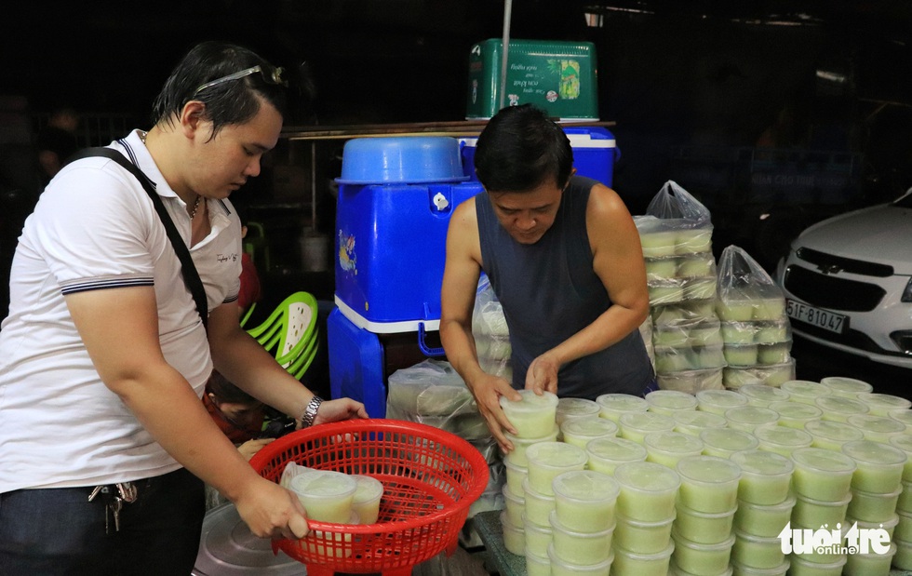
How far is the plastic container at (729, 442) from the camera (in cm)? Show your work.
Endpoints: (702, 444), (758, 441)
Real size ~ 11.5 cm
Apparent size = sqrt((758 - 702)**2 + (444 - 441)**2) = 56 px
Focal length ~ 690 px
Depth = focal length * real size / apparent size = 690 * 11.5 / 56 = 141.7 cm
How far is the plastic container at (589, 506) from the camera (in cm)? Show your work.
Endpoints: (552, 490), (618, 490)
Real size ~ 11.4 cm
Apparent size = 618 - 552 = 66 px
Depth = focal length * real size / apparent size = 690 * 11.4 / 66 = 119.2 cm
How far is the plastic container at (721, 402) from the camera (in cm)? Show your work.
Endpoints: (697, 402), (747, 402)
Real size ~ 12.2 cm
Apparent size = 747 - 697 = 50 px
Depth = focal length * real size / apparent size = 690 * 12.2 / 50 = 168.4 cm
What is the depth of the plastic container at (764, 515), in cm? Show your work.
Endpoints: (734, 521), (790, 516)
Real size ~ 10.7 cm
Apparent size = sqrt((790 - 734)**2 + (521 - 516)**2) = 56 px
Depth = focal length * real size / apparent size = 690 * 10.7 / 56 = 131.8 cm
